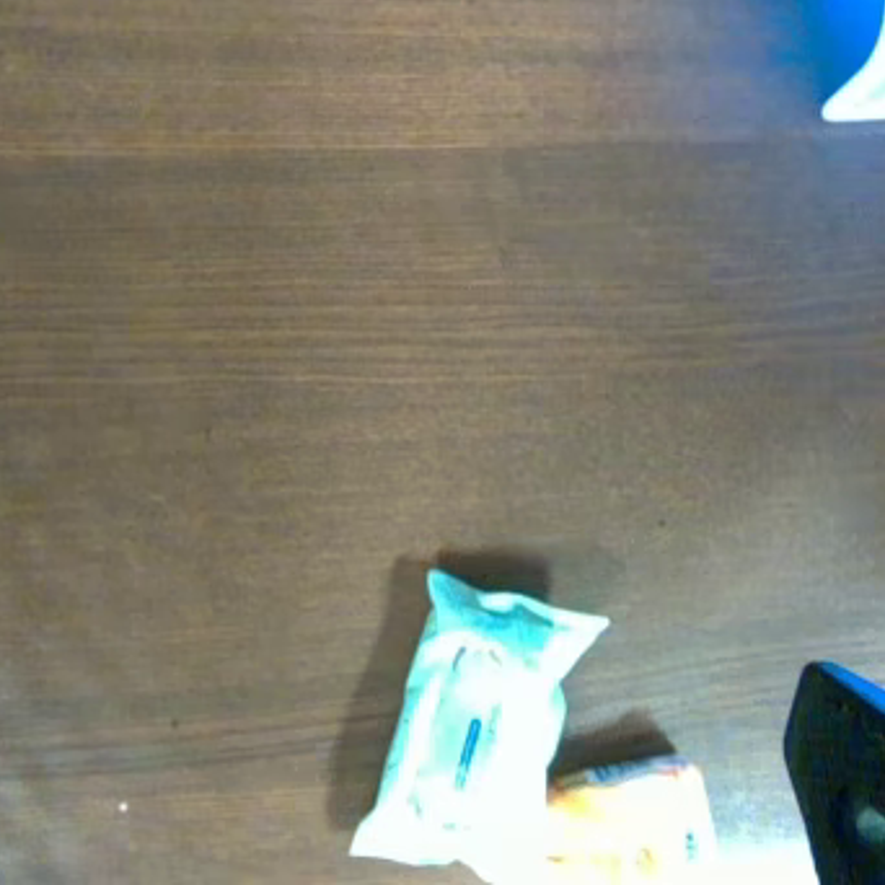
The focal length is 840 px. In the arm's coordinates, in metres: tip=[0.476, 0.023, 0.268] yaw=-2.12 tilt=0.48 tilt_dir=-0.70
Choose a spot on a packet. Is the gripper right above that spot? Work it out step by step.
Packet: pixel (500, 643)
Going straight down, the gripper lands at: (329, 507)
Gap right in the picture ≈ 0.070 m
Gap up in the picture ≈ -0.053 m
Picture right, in the arm's axes = (cos(yaw), sin(yaw)) = (cos(-2.12), sin(-2.12)) = (-0.522, -0.853)
Picture up, in the arm's axes = (-sin(yaw), cos(yaw)) = (0.853, -0.522)
Move = gap right × picture right + gap up × picture up = 0.070 × (-0.522, -0.853) + (-0.053) × (0.853, -0.522) = (-0.082, -0.032) m
New position = tip + move = (0.476, 0.023) + (-0.082, -0.032) = (0.394, -0.009) m
Distance to move = √((-0.082)² + (-0.032)²) = 0.088 m
Lined up (within 0.02 m)? 0.088 ≥ 0.02, so no
